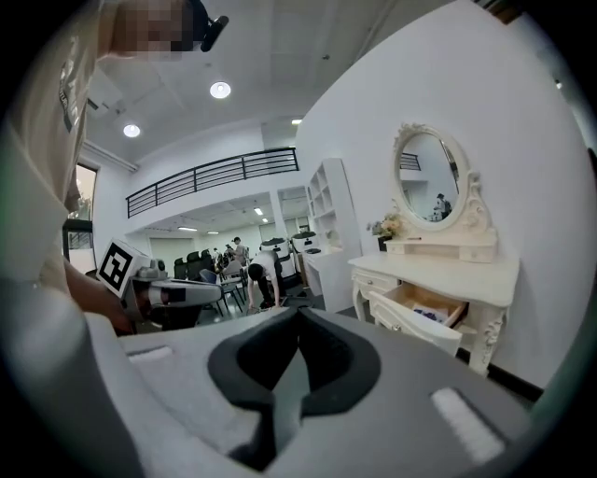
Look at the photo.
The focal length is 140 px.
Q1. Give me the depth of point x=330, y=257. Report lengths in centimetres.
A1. about 166.5 centimetres

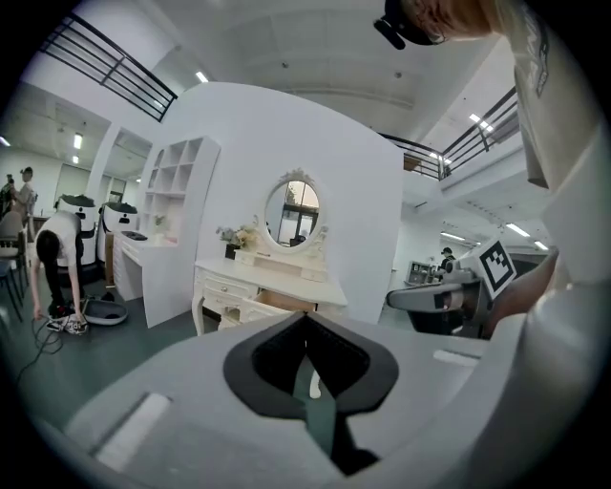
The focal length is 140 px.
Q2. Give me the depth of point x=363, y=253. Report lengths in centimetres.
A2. about 113.4 centimetres

